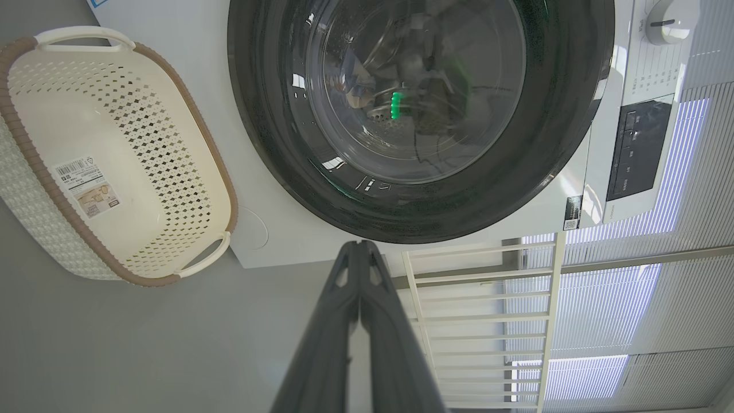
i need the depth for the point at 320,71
About 39.5 centimetres.
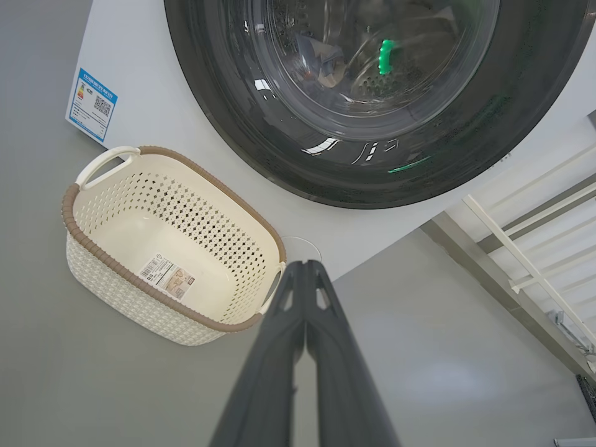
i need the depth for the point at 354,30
About 36.6 centimetres.
